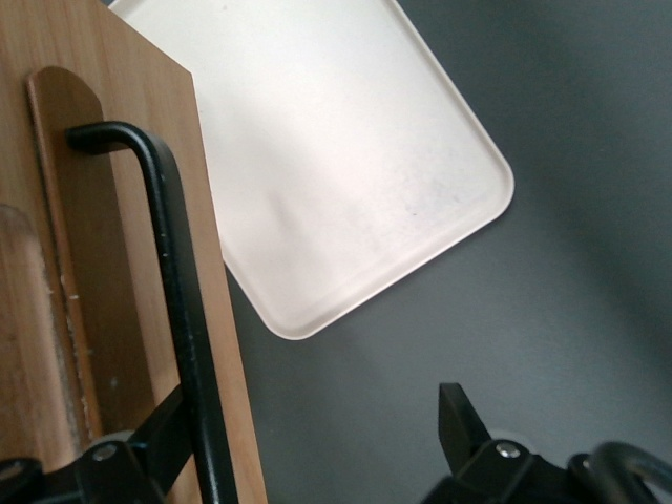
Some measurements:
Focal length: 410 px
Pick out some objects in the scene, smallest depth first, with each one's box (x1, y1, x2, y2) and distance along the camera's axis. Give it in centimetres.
- wooden cabinet door: [0, 0, 266, 503]; 11.8 cm
- white plastic tray: [111, 0, 513, 339]; 39.2 cm

